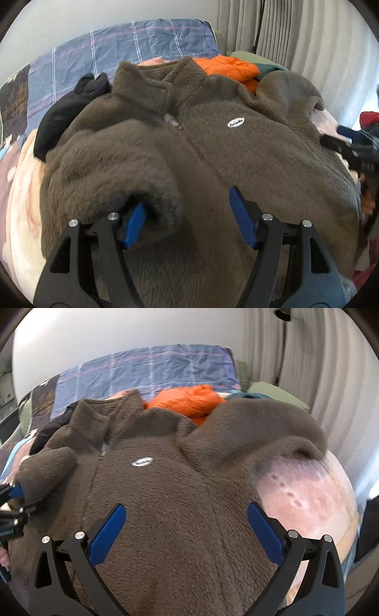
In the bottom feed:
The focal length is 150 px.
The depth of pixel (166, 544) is 15.2 centimeters.
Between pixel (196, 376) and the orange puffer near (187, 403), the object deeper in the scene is pixel (196, 376).
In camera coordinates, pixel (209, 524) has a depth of 16.3 centimeters.
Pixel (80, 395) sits 79.5 centimeters from the camera.
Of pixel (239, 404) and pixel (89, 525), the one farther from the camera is pixel (239, 404).
